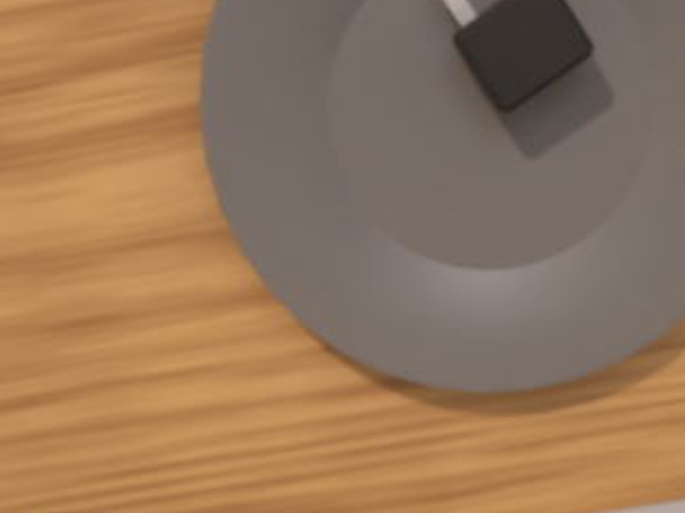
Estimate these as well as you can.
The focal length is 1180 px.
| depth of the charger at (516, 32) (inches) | 15.9 |
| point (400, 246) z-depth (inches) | 17.5 |
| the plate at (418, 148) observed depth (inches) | 17.2 |
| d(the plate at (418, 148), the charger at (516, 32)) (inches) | 2.3 |
